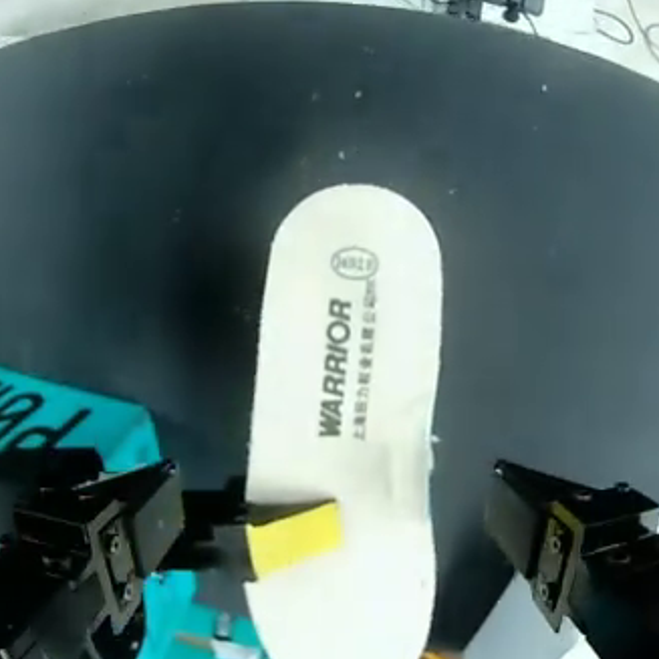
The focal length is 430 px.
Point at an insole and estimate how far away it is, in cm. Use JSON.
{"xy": [349, 341], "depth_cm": 15.5}
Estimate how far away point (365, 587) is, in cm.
15.8
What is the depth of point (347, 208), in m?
0.154
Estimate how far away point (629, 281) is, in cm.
25.6
